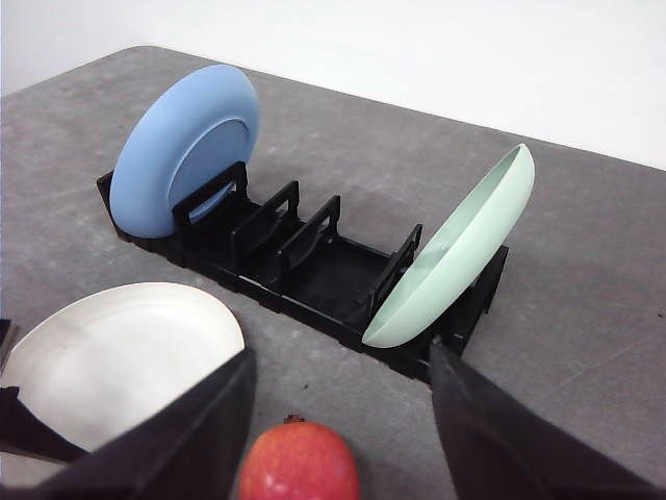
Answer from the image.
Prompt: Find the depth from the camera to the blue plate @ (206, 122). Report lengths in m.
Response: 0.418

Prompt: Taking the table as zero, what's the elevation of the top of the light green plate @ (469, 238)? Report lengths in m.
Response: 0.187

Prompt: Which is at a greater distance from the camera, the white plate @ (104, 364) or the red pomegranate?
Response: white plate

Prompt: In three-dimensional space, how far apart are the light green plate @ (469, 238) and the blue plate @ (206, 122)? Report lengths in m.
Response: 0.260

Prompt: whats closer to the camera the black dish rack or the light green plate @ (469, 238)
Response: light green plate

